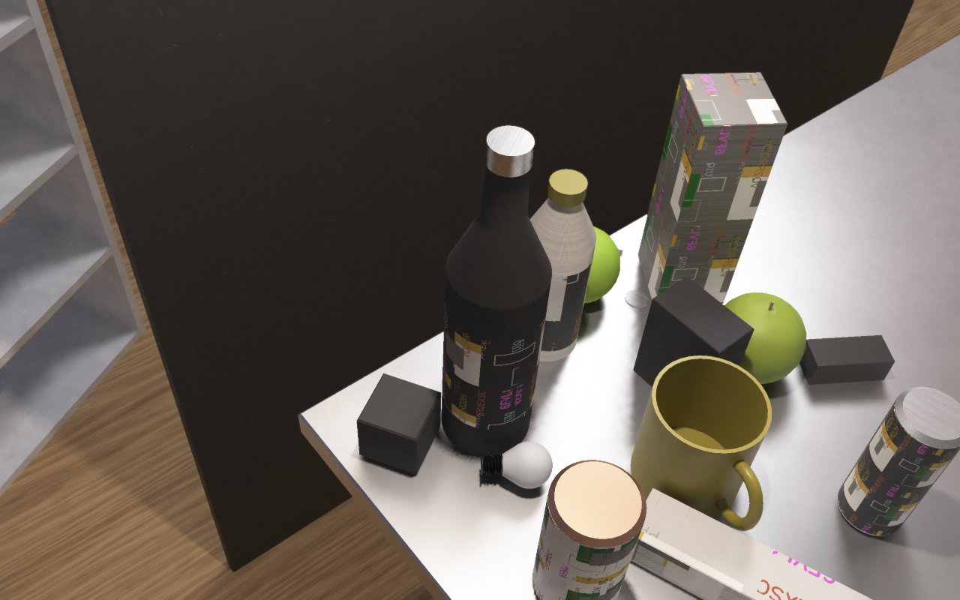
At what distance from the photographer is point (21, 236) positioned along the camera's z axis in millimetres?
1736

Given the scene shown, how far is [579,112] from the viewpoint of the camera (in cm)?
141.2

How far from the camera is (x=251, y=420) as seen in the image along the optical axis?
1355 mm

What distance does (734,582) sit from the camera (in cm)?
68.4

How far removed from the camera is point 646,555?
2.340ft

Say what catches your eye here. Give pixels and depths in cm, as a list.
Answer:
- box [709,180]: 79.2 cm
- mug [709,420]: 79.4 cm

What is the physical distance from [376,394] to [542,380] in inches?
6.34

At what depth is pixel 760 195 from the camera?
0.812 metres

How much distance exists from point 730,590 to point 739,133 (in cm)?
35.2

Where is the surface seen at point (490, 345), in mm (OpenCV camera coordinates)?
(7, 33, 680)

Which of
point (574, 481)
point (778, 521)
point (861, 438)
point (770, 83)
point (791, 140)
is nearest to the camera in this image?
point (574, 481)

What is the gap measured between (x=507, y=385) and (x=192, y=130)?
0.475m

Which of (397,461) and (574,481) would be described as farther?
(397,461)

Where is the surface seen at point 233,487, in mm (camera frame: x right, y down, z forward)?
(-372, 283, 1430)

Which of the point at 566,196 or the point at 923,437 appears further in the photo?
the point at 566,196

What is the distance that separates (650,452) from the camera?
0.731m

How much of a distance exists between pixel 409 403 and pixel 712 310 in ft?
0.853

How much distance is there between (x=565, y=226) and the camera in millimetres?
749
